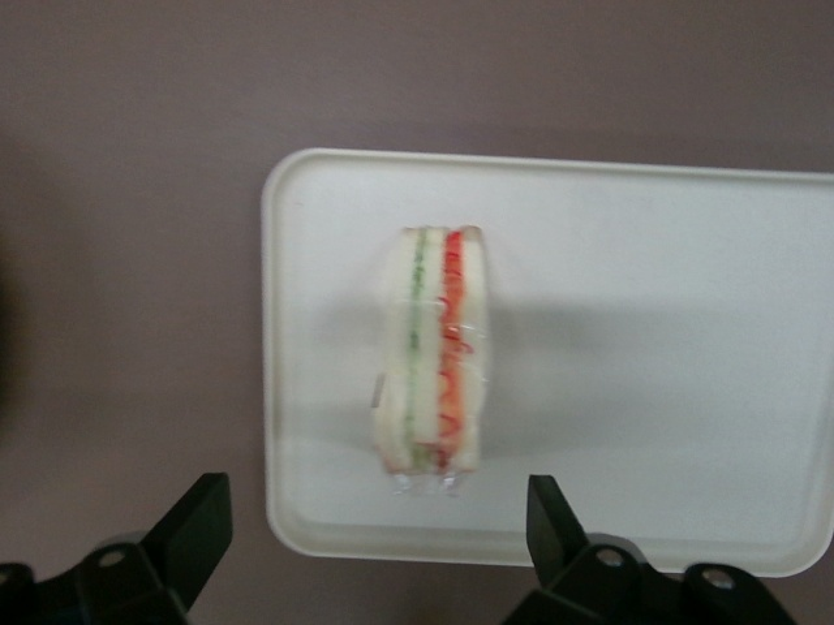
from the fingertips, is the tray at column 652, row 324 under 98 mm away -> Nope
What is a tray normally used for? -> A tray is normally used for holding or carrying food and other items.
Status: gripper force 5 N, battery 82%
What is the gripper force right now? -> 5 N
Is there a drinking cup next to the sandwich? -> No, there is no cup in view.
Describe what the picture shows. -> A wrapped sandwich with green and red fillings sits on a white tray on a brownish surface, with two black gripper fingers at the bottom edge.
